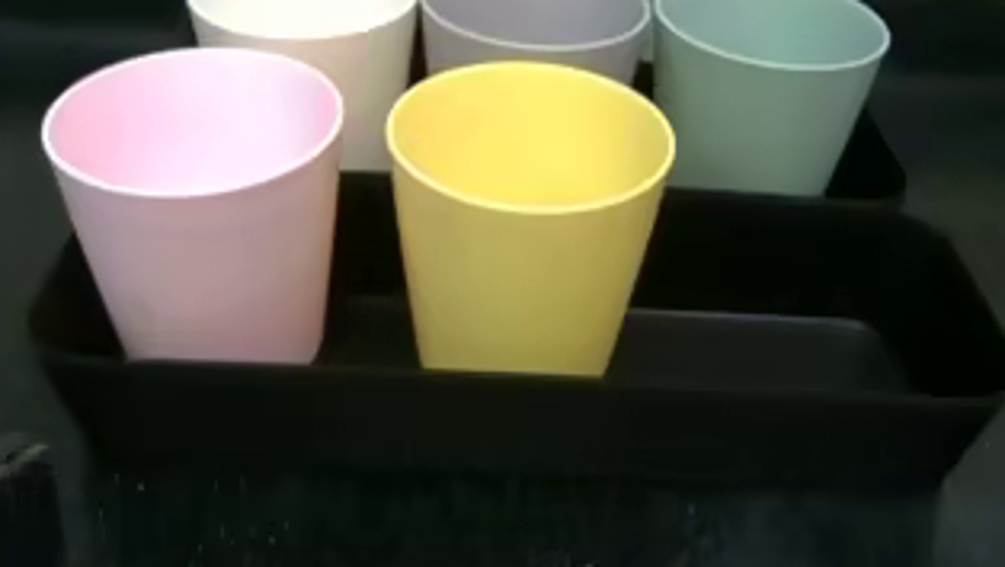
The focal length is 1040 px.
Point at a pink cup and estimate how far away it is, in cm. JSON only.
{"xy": [190, 136], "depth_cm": 29.6}
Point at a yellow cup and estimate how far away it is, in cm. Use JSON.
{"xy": [532, 148], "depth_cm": 30.9}
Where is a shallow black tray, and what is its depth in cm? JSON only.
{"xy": [875, 331], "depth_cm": 35.1}
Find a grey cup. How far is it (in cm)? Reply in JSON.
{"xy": [510, 8], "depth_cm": 38.7}
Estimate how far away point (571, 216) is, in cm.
25.0
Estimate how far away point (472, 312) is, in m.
0.275
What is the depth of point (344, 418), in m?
0.274
